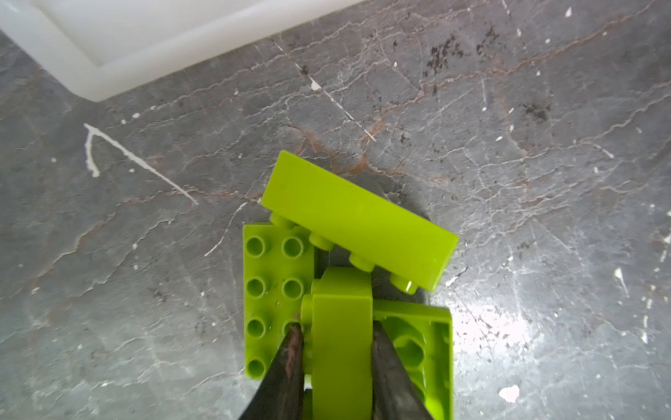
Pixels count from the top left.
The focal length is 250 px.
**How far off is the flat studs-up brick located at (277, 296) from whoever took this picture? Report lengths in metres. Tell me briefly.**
Depth: 0.110 m.

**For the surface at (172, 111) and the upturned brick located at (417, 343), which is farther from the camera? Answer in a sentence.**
The surface at (172, 111) lies farther out.

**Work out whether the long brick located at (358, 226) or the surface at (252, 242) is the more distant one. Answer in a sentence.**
The surface at (252, 242) is deeper.

